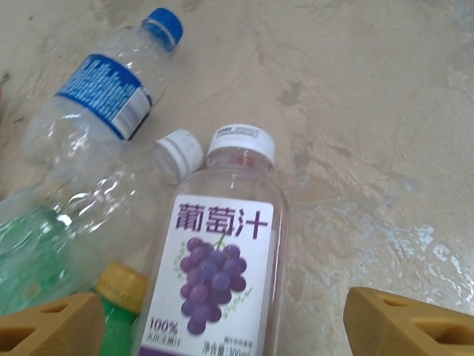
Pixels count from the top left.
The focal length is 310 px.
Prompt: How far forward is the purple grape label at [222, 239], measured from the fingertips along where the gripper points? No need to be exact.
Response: The purple grape label at [222, 239] is 6 centimeters ahead.

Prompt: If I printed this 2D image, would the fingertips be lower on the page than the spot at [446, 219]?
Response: Yes.

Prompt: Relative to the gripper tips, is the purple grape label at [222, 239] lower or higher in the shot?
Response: In the shot, the purple grape label at [222, 239] appears higher than the gripper tips.

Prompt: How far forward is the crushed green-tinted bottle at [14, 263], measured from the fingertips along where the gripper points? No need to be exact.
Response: The crushed green-tinted bottle at [14, 263] is 4 centimeters ahead.

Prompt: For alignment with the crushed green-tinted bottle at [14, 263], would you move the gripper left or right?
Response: Looks like left.

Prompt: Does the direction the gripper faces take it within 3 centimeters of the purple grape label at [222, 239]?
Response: Yes.

